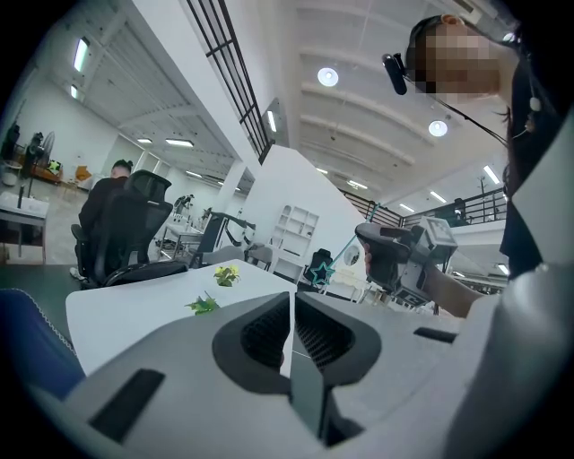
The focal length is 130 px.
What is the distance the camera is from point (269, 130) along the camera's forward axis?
5465 millimetres

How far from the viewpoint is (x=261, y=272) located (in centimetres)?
109.6

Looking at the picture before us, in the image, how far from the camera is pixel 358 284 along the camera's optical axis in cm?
303.9

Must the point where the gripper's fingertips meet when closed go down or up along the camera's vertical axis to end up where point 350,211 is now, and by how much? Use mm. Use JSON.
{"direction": "up", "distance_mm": 501}

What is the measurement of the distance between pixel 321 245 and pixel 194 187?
5817 mm

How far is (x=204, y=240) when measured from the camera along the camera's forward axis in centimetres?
221.0

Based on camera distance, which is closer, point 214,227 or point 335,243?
point 214,227

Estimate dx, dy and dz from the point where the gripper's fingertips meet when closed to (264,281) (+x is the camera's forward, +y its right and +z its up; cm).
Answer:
(83.4, -18.6, -33.8)

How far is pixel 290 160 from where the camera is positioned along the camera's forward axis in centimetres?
363.7

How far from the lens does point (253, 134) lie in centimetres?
310.9

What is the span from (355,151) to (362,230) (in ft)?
23.128

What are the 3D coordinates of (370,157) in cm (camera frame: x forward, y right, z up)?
(539.9, 388.3, 332.9)

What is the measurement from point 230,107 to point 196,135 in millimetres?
1477

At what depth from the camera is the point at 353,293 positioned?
3177 millimetres

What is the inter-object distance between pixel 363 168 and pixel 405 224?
3.520 meters

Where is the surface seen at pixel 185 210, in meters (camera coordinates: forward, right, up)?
(5.192, -4.623, 0.786)

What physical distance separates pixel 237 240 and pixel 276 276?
1518 mm

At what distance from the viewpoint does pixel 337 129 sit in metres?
4.737

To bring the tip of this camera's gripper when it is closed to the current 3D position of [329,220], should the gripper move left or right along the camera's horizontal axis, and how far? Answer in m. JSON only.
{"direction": "right", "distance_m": 1.051}

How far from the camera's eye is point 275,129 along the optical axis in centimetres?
540.9

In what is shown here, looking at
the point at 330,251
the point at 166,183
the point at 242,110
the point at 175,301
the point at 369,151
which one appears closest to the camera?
the point at 175,301

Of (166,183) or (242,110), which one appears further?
(242,110)

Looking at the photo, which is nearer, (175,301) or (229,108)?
(175,301)

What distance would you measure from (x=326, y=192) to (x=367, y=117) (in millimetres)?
3694

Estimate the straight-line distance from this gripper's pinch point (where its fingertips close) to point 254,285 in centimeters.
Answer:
79.2

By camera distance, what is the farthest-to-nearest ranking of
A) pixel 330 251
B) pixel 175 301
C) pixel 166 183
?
pixel 330 251 > pixel 166 183 > pixel 175 301

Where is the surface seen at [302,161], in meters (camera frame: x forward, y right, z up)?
(3.606, 0.402, 1.873)
